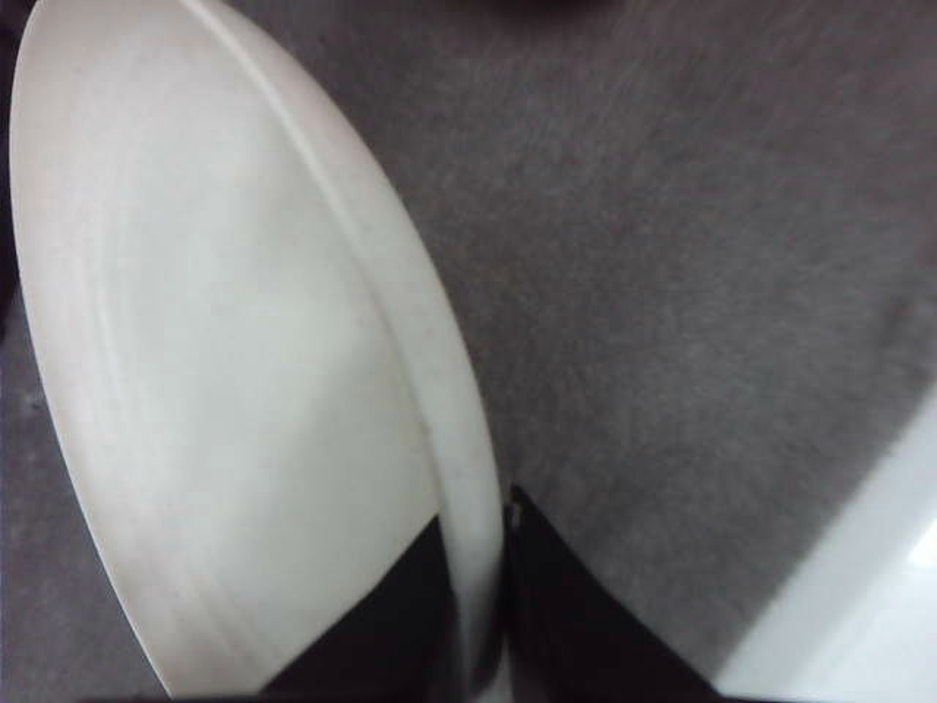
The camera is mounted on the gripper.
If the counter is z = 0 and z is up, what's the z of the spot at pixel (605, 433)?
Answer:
0 mm
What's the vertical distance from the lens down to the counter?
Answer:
198 mm
